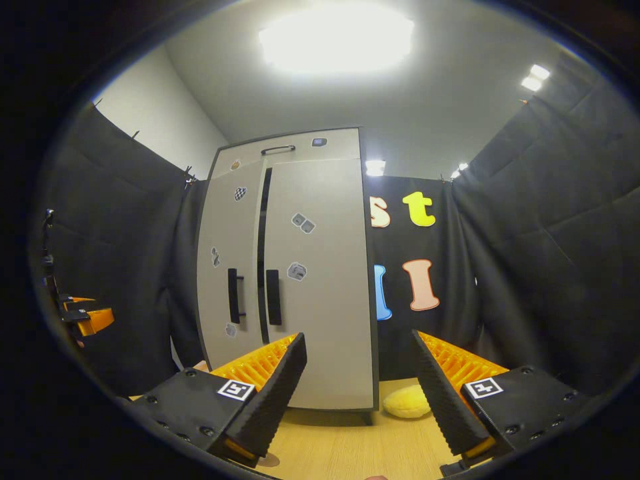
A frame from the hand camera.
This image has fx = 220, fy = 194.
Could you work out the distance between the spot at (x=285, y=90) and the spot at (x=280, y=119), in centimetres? 45.1
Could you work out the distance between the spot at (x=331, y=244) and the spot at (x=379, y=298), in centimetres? 59.5
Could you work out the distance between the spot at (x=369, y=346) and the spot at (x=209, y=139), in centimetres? 267.5
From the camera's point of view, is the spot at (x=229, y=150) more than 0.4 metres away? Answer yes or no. yes
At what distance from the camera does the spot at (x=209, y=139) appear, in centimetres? 200.8
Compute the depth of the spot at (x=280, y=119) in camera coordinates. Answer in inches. 76.5
